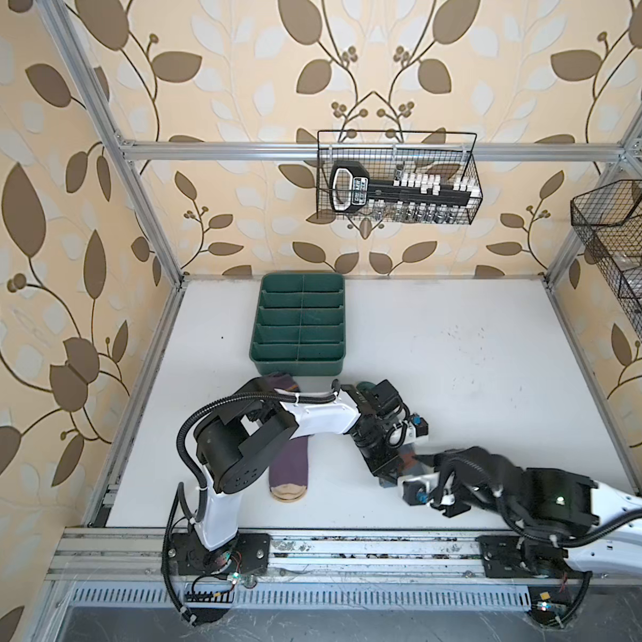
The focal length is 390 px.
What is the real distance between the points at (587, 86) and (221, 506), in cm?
106.3
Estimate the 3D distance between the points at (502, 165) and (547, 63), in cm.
22.5
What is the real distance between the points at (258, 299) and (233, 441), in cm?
60.9
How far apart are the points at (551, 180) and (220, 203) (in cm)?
86.5
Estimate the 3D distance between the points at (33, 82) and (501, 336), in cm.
116.7
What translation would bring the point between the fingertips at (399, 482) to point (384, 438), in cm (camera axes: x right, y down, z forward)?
-3.7, -10.7, -4.5
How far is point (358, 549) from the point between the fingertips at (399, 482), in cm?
15.0
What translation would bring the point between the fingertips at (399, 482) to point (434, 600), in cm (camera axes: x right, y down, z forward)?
4.6, 16.1, -12.0
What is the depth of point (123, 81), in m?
0.833
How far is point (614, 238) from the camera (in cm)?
88.7
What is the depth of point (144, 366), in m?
1.089
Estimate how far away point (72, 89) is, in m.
0.805
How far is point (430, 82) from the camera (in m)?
0.832
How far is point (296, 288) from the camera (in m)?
1.129
